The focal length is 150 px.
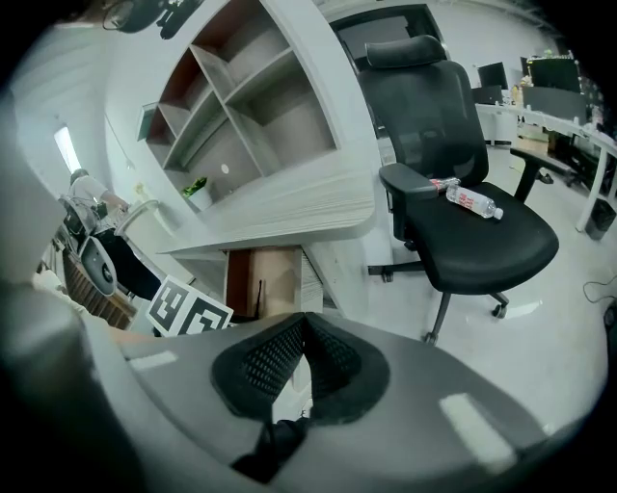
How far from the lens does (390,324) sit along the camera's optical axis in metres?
0.59

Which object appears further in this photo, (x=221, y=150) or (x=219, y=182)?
(x=219, y=182)

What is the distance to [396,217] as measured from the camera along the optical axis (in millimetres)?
411

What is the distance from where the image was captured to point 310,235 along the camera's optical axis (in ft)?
0.33

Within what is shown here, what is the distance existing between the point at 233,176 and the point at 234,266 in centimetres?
53.1

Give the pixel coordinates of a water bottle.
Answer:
(468, 200)

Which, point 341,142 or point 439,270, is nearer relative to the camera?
point 439,270

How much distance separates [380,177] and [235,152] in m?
0.58

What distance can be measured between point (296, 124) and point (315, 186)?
0.40 metres

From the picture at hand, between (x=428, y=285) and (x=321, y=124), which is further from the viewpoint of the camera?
(x=428, y=285)

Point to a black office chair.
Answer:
[464, 222]

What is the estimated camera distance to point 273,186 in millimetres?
272

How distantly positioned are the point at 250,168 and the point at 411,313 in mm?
1009

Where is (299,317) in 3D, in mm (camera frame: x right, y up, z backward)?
(-5, -55, -96)

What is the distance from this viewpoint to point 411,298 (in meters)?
0.63

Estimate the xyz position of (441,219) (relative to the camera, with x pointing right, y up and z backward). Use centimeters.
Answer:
(41.1, 6.3, -35.4)

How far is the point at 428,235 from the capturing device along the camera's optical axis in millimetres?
331

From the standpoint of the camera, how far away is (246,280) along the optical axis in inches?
12.79

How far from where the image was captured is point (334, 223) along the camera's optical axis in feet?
0.30
